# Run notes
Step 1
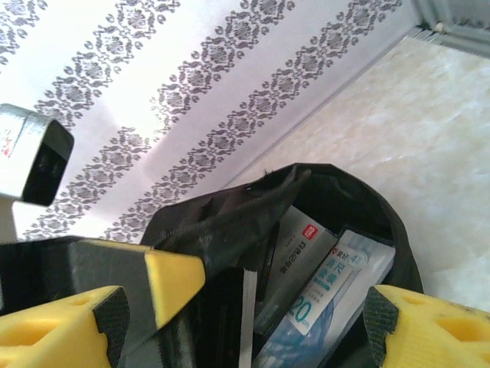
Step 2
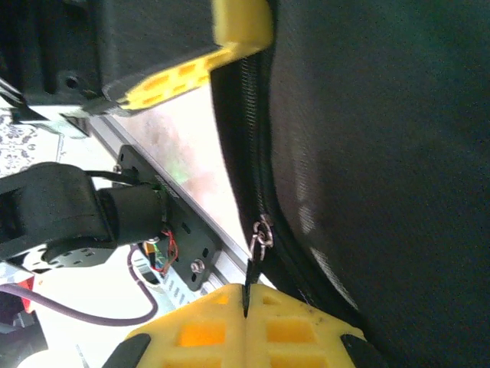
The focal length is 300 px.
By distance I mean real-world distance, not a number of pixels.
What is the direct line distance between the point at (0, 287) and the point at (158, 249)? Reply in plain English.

About 5.9 inches.

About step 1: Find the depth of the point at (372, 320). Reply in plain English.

It's roughly 3.5 inches from the lens.

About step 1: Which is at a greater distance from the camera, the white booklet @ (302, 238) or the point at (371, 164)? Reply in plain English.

The more distant is the point at (371, 164).

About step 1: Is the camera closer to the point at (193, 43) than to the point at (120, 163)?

yes

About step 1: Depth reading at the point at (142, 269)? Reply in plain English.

The depth is 5.5 inches.

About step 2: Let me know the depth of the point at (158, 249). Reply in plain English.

Maybe 14.0 inches.

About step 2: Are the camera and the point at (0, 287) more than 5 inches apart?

yes

